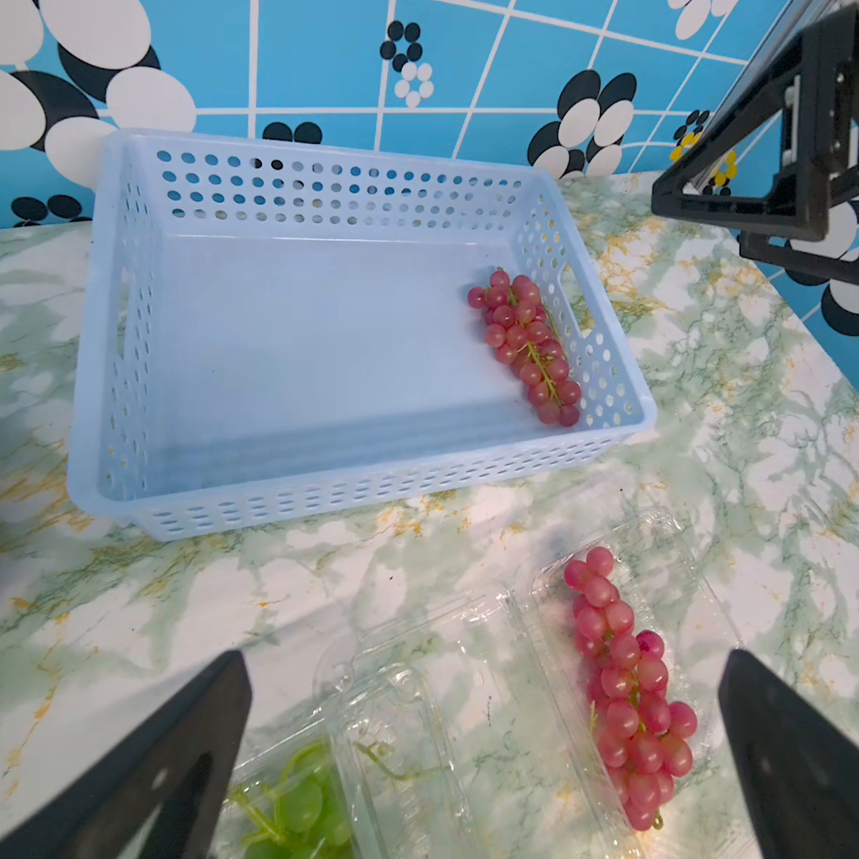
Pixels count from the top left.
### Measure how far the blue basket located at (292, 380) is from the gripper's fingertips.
0.308 m

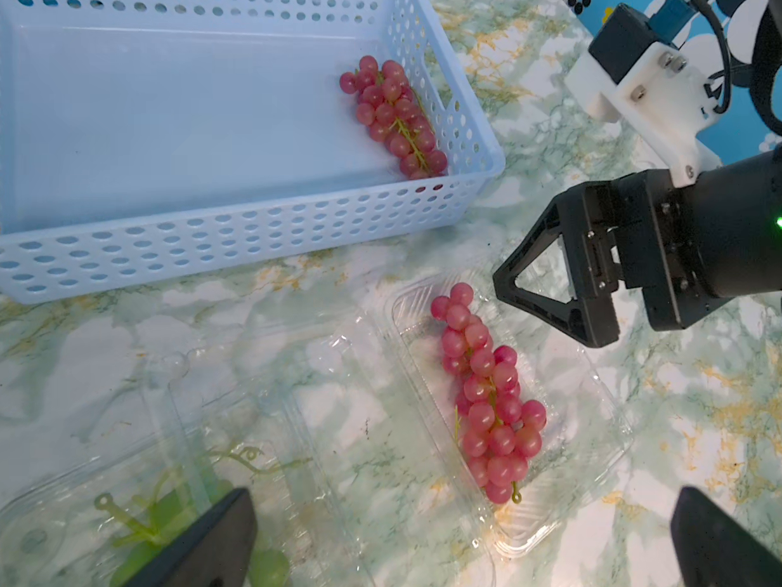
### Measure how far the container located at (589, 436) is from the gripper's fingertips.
0.293 m

